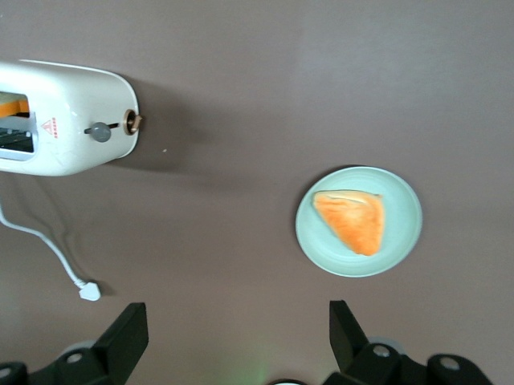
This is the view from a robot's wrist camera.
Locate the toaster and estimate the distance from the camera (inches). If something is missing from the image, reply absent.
(68, 120), 14.0 inches
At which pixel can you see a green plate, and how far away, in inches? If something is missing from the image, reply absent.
(401, 233), 20.5 inches
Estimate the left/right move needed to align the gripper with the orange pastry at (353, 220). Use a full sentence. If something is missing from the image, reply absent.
The sideways correction needed to align the end effector with the orange pastry at (353, 220) is 6.0 inches right.
